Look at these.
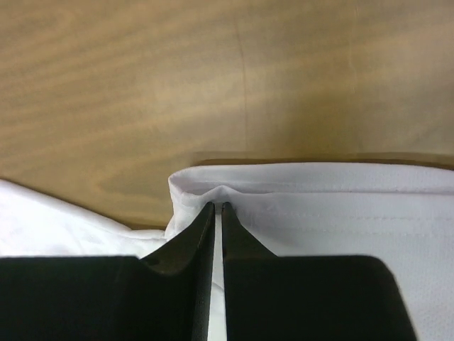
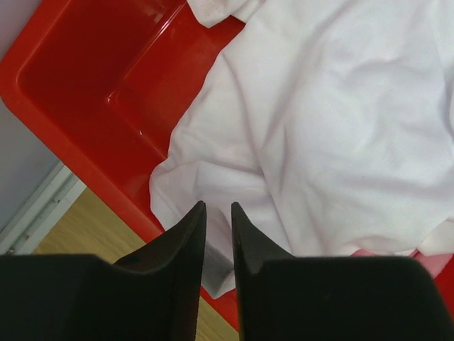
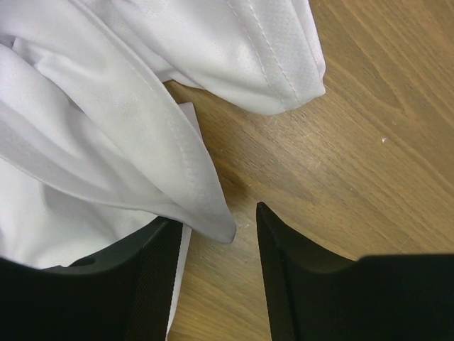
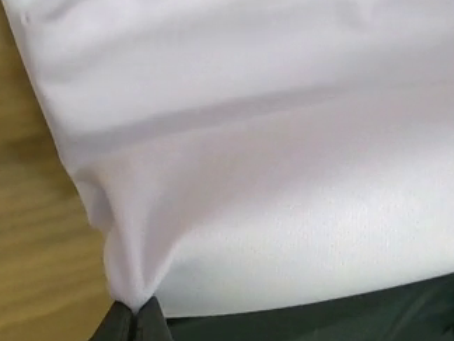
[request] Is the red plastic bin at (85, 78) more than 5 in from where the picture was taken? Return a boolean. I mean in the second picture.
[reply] True
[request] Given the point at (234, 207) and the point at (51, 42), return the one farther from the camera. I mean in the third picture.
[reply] point at (234, 207)
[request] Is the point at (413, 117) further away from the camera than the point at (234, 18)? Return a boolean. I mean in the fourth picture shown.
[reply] False
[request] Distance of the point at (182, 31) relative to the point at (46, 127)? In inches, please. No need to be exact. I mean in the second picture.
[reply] 5
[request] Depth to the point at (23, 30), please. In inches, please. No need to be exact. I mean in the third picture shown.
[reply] 4
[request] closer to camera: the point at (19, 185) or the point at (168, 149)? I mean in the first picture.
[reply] point at (168, 149)
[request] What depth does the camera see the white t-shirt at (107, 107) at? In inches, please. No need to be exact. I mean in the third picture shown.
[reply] 5
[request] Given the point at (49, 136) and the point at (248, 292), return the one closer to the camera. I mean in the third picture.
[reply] point at (49, 136)
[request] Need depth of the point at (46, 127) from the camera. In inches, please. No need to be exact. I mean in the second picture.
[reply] 6
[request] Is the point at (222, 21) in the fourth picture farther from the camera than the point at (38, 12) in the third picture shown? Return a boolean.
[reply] True
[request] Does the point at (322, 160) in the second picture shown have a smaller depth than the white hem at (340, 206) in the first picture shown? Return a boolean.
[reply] False
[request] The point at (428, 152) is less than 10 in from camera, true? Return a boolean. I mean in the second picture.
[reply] True
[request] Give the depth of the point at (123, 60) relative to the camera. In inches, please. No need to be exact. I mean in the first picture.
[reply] 6
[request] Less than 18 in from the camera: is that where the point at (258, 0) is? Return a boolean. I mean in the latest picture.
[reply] True
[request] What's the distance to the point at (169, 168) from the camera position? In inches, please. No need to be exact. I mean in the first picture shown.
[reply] 6
